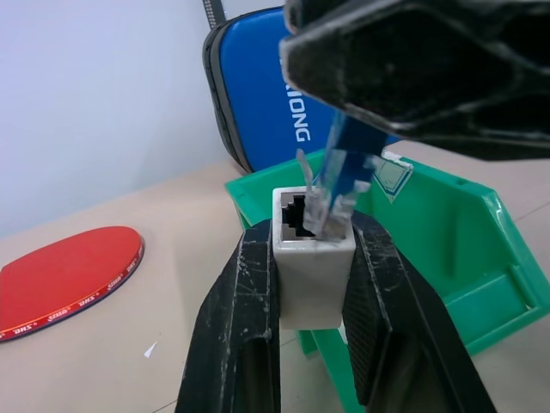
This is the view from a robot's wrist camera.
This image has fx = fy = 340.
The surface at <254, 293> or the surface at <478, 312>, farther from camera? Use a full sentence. Out of the surface at <254, 293> and the surface at <478, 312>, the one further from the camera is the surface at <478, 312>.
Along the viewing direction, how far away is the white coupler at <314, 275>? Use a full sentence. The white coupler at <314, 275> appears at a camera distance of 0.074 meters.
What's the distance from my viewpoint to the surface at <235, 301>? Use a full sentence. The photo places the surface at <235, 301> at a depth of 0.060 meters.
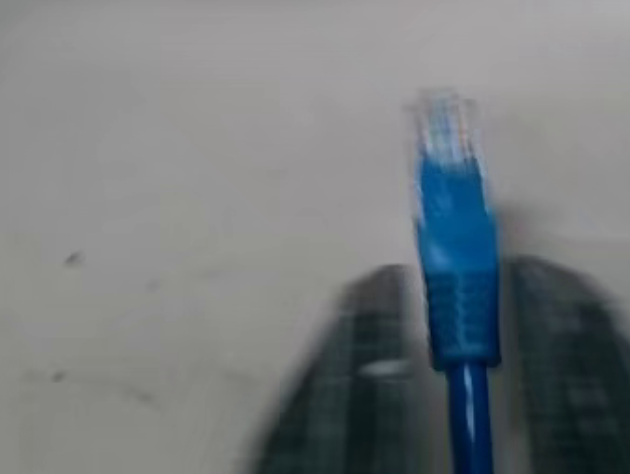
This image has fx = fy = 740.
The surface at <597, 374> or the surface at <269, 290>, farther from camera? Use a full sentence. Out of the surface at <597, 374> and the surface at <269, 290>, the one further from the camera is the surface at <269, 290>.
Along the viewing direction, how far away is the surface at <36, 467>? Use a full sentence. The surface at <36, 467> appears at a camera distance of 0.109 meters.
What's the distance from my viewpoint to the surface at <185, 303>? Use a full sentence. The photo places the surface at <185, 303> at a depth of 0.119 meters.
